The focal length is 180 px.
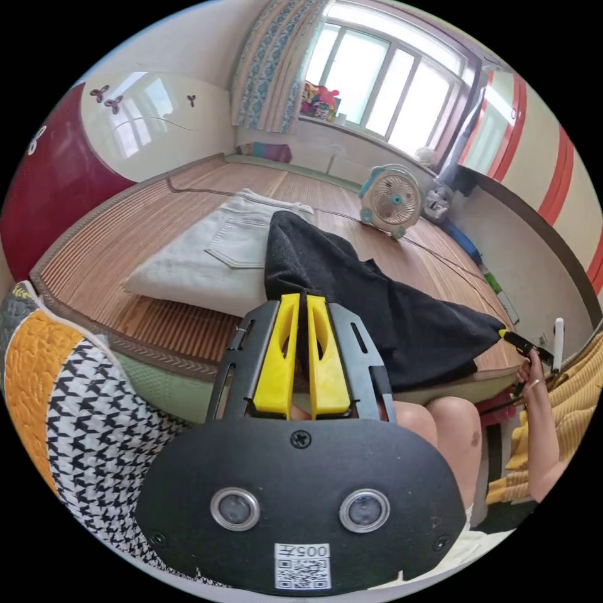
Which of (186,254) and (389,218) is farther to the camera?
(389,218)

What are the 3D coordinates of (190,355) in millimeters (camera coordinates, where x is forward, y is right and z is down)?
(279, -213, 94)

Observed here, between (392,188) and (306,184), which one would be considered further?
(306,184)

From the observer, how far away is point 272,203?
1.478ft

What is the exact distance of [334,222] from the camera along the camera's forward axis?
737mm

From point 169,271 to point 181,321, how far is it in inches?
4.21

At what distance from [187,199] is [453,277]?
1.407 meters

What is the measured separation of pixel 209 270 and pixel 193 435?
0.288 m

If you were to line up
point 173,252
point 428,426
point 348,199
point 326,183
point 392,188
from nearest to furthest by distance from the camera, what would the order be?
point 428,426, point 173,252, point 392,188, point 348,199, point 326,183

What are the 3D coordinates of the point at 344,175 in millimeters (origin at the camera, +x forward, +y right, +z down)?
(1517, 404, -1327)

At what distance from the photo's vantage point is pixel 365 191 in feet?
2.380

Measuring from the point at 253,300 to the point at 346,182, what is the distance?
1.734 meters

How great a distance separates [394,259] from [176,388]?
2.678 feet

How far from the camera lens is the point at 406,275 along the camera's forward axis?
0.626 meters

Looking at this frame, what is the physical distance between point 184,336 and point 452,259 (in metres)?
1.506

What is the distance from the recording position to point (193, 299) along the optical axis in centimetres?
26.9

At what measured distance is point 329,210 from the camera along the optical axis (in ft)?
2.668

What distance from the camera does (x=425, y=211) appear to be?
58.46 inches

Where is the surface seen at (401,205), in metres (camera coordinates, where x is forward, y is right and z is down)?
(0.724, 0.477, -0.494)

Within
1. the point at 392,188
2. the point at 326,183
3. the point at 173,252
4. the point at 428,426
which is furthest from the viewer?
the point at 326,183

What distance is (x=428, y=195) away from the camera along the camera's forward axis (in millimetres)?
1440

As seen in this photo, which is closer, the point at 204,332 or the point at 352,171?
the point at 204,332

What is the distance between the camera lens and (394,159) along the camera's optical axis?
132.3 centimetres
